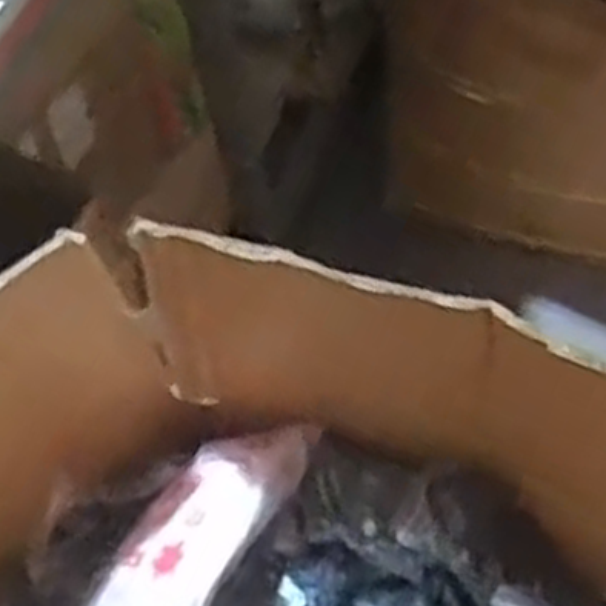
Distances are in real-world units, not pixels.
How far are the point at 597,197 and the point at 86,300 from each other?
889 mm

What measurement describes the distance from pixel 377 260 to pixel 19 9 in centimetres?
83.8

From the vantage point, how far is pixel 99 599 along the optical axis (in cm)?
80.6

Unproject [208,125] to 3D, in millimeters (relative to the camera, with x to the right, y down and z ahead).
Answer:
(-123, -231, 1548)

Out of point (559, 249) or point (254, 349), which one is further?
point (559, 249)

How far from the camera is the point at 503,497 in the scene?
0.861 m

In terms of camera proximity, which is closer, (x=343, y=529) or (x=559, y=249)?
(x=343, y=529)

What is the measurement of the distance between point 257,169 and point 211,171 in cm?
6.1

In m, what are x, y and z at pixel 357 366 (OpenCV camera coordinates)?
(0.037, 0.042, 0.812)

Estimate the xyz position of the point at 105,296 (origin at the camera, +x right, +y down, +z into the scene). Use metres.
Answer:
(-0.130, -0.005, 0.799)

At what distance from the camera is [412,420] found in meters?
0.838

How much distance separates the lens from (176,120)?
1537mm

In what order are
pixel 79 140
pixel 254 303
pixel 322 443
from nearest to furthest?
pixel 254 303 < pixel 322 443 < pixel 79 140

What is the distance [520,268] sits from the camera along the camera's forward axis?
1629 mm

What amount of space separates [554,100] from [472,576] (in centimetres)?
74.5

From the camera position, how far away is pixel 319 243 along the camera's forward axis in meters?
1.637

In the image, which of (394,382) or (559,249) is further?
(559,249)

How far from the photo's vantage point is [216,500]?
80.6 centimetres

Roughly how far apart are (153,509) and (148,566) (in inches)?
2.53

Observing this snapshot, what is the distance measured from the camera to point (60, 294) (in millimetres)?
779

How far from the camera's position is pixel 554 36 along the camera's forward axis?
1335 millimetres

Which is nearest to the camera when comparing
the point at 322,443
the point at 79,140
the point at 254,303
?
the point at 254,303

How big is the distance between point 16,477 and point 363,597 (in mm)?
257
